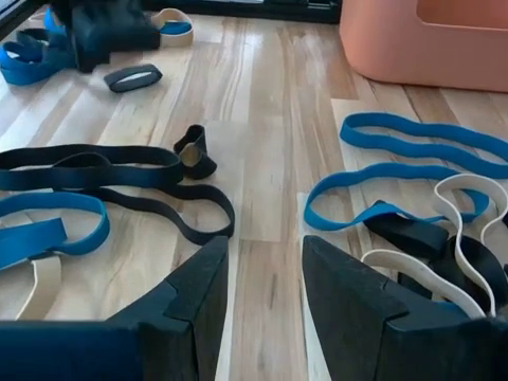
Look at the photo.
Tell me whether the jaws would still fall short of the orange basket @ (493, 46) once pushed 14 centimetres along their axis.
Yep
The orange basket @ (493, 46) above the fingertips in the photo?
Yep
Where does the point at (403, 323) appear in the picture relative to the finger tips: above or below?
Below
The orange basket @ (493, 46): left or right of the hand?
right
